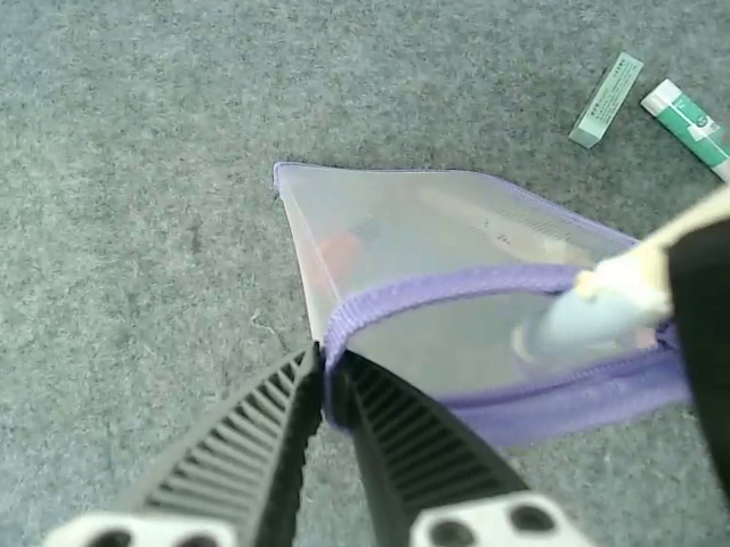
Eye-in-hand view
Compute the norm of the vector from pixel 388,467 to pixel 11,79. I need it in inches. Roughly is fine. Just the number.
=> 14
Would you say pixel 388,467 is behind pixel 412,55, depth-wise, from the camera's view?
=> No
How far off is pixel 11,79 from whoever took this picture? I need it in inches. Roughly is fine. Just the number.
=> 13
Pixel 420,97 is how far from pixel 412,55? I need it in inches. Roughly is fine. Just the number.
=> 1
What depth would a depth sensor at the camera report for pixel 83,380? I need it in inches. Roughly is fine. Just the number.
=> 12
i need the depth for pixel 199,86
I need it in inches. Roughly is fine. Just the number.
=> 13
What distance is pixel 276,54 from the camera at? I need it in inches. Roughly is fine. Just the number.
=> 13
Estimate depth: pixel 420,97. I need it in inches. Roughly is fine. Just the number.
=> 13
